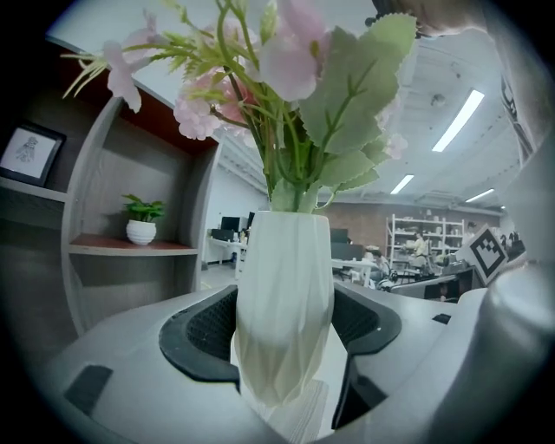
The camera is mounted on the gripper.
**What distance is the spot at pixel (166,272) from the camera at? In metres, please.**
approximately 0.282m

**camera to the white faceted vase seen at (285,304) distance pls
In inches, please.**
approximately 2.3in

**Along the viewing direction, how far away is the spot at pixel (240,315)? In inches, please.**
approximately 2.6in

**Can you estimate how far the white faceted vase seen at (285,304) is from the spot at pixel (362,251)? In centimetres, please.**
approximately 204.8cm

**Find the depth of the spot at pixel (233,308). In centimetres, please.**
approximately 7.2cm

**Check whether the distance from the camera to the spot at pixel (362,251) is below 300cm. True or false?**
true

